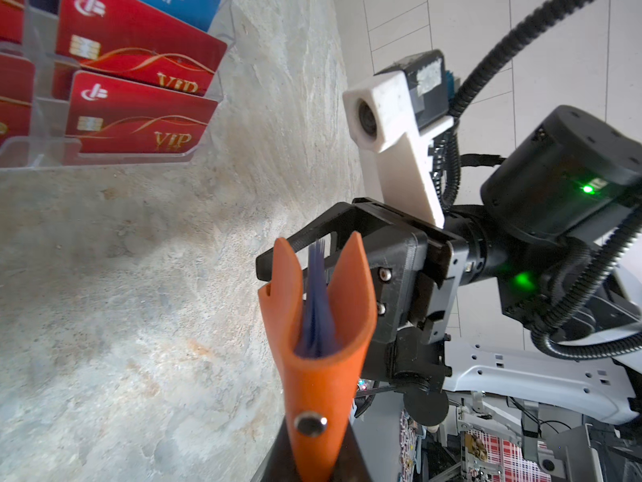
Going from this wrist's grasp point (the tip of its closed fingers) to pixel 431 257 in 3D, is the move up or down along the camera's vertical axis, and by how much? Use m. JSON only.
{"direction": "up", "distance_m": 0.047}

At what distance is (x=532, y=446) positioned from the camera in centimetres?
69.6

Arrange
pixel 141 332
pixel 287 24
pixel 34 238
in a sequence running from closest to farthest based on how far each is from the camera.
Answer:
pixel 34 238
pixel 141 332
pixel 287 24

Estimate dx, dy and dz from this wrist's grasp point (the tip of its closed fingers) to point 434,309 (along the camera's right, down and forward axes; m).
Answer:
(0.070, -0.018, 0.066)

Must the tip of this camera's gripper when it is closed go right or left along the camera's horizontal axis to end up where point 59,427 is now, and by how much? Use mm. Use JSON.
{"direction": "left", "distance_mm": 137}

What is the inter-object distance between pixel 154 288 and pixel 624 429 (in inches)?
20.21

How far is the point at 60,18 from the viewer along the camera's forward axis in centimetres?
11.4

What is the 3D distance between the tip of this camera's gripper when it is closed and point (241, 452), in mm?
207

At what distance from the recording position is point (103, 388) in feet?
0.503

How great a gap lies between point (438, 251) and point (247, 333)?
0.642 ft

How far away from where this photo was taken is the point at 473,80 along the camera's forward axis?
14.3 cm

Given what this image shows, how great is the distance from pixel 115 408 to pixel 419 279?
199mm

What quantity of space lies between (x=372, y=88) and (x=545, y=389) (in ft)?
1.322

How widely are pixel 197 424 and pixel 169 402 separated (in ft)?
0.108

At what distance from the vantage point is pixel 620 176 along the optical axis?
0.139 meters

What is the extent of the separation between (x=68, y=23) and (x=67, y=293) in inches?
4.82

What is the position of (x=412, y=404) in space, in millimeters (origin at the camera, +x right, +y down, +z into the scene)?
(245, 413, 707)

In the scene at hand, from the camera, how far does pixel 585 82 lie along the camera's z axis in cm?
51.1

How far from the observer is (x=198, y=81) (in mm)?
184

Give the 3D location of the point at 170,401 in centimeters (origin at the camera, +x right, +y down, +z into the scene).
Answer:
(-11.0, 10.9, 18.7)

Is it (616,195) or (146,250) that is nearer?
(616,195)

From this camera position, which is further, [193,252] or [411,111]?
[193,252]

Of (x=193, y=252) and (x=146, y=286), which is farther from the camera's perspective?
(x=193, y=252)

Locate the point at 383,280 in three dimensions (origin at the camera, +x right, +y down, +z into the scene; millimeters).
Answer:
(36, 22, 155)

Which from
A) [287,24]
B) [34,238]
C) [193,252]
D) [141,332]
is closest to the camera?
[34,238]

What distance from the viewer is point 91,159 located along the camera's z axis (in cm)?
15.8

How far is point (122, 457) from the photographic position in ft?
0.515
